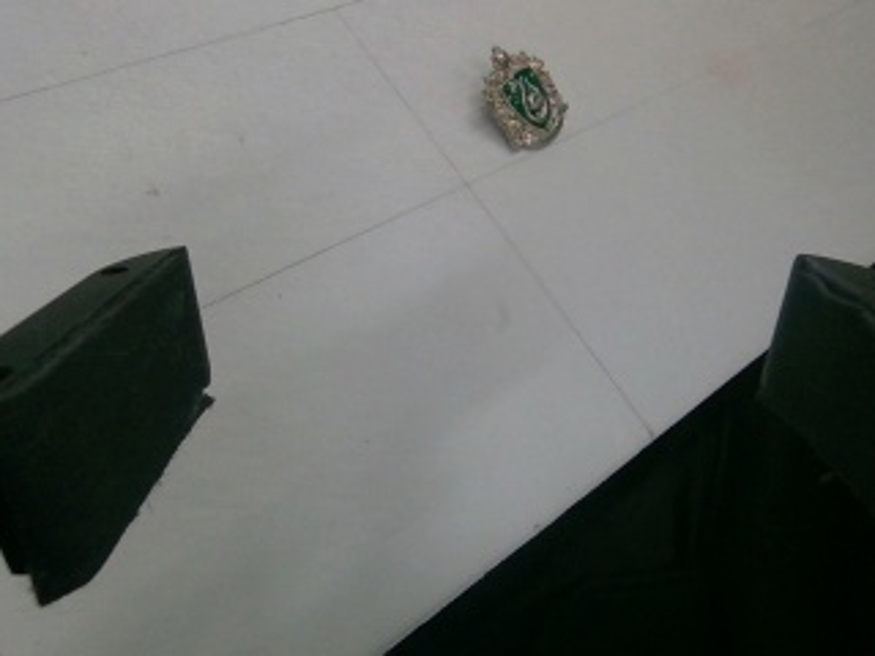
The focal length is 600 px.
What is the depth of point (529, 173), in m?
0.223
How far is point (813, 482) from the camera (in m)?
0.198
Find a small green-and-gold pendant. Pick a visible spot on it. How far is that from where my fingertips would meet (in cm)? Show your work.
Where the fingertips would meet: at (472, 302), depth ≈ 10.8 cm
Small green-and-gold pendant: at (523, 99), depth ≈ 22.3 cm
Forward = object depth - fingertip depth = 22.3 - 10.8 = 11.5 cm
Right of the fingertips ≈ 2.4 cm
Down from the fingertips ≈ -8.1 cm
Total distance = √(forward² + right² + down²) = √(11.5² + 2.4² + (-8.1)²) = 14.3 cm
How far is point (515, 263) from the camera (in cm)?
20.6
